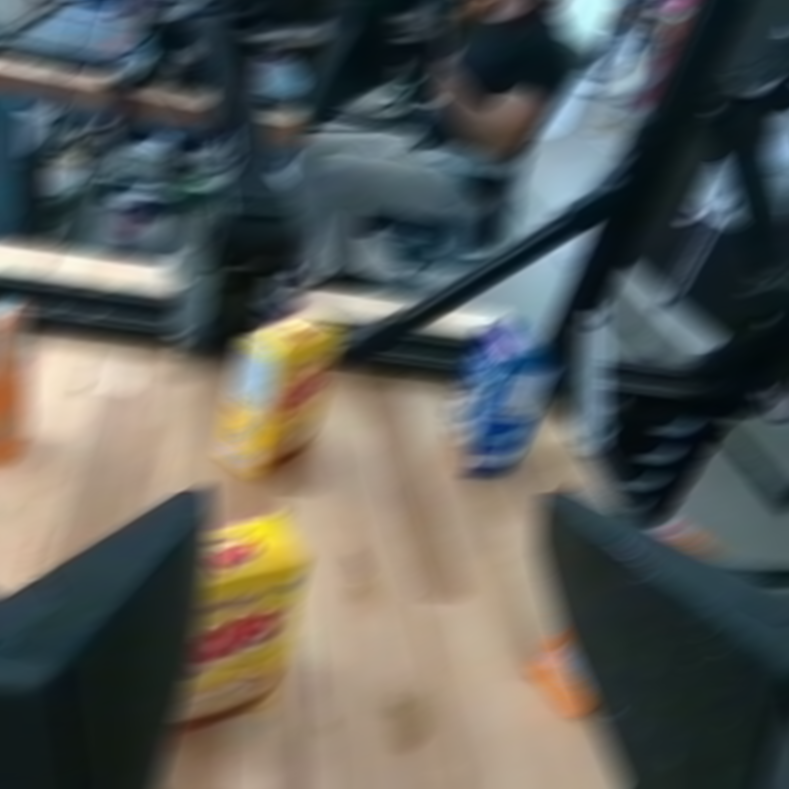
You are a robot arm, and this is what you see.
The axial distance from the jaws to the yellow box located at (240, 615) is twenty-one centimetres.
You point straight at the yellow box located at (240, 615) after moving five centimetres to the left and seventeen centimetres down.
